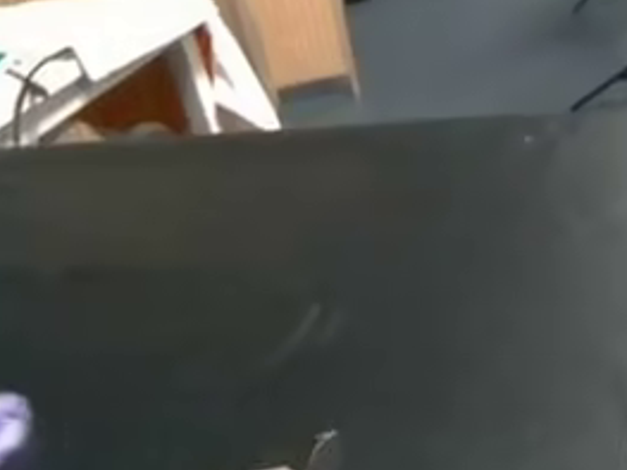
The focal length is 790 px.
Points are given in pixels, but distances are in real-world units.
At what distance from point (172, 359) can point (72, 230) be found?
0.216 meters

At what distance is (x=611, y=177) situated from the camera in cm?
48.1

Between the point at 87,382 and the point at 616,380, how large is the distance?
11.22 inches

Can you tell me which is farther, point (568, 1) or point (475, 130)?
point (568, 1)

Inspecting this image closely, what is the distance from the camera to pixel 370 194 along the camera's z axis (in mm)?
549

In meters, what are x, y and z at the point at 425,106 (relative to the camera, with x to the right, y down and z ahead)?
(0.399, -0.452, 2.758)

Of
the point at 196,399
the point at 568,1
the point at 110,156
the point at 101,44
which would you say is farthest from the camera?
the point at 568,1

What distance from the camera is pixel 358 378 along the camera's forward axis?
15.43 inches

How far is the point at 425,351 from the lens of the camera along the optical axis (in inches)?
15.47

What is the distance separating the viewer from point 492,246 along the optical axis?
0.455 meters

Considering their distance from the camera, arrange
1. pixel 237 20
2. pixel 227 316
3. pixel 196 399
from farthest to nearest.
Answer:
1. pixel 237 20
2. pixel 227 316
3. pixel 196 399

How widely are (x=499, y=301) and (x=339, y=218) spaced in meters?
0.154

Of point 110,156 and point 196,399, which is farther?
point 110,156

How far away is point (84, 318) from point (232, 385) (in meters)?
0.141

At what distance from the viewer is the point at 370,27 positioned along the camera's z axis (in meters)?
3.675

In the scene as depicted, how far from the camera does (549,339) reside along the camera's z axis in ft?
1.221

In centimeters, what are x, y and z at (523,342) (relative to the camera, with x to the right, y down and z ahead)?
(10.4, 5.3, 37.6)

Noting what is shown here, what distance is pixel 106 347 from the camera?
480 millimetres

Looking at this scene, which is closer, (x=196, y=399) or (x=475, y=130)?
(x=196, y=399)

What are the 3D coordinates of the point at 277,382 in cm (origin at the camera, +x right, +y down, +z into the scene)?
(-1.7, 7.5, 40.7)

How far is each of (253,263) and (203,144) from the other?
218 millimetres

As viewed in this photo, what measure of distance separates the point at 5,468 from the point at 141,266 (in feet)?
0.564

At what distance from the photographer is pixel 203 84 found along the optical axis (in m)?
1.365
